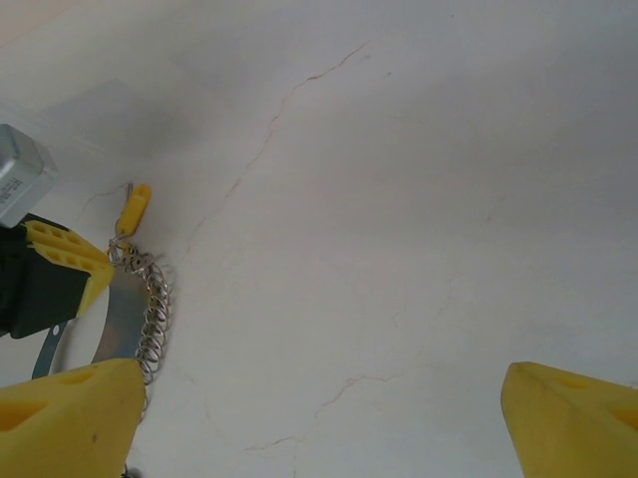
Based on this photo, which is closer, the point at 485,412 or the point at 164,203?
the point at 485,412

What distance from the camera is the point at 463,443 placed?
188 millimetres

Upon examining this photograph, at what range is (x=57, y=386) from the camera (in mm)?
75

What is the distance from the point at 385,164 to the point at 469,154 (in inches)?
1.94

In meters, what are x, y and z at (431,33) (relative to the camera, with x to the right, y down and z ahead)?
(0.073, -0.132, 0.250)

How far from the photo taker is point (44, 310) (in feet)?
0.809

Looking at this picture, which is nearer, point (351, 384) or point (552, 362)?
point (552, 362)

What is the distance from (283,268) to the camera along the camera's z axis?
10.28 inches

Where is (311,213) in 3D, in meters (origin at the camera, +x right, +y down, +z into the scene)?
(-0.004, -0.017, 0.261)

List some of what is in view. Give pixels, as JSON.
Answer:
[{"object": "keyring", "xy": [113, 319]}]

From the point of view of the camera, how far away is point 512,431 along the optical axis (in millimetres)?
90

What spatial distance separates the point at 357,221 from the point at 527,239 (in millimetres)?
95

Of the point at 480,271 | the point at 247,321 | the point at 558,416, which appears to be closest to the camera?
the point at 558,416

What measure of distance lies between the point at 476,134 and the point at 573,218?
6.8 centimetres

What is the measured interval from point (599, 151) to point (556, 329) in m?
0.089

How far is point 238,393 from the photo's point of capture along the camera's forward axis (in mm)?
254

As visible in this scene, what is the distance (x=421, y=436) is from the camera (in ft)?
0.647

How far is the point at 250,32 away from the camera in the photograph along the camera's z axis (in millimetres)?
333
